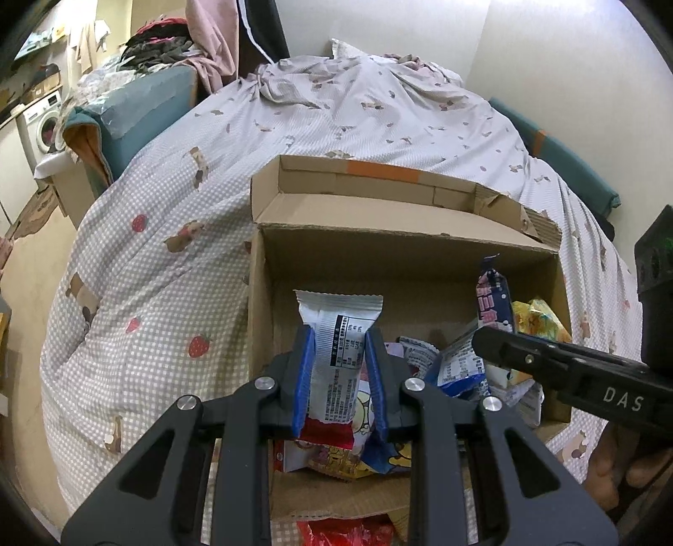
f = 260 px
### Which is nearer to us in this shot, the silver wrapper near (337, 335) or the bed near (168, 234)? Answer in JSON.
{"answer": "silver wrapper"}

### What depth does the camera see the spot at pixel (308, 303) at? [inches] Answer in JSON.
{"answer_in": 4.9}

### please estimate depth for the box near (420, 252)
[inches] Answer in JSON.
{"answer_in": 7.4}

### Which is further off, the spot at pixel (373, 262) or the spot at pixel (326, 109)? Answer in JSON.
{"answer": "spot at pixel (326, 109)"}

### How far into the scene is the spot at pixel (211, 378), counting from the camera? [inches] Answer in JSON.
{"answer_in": 8.0}

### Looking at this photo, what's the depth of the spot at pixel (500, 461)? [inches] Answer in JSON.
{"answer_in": 1.6}

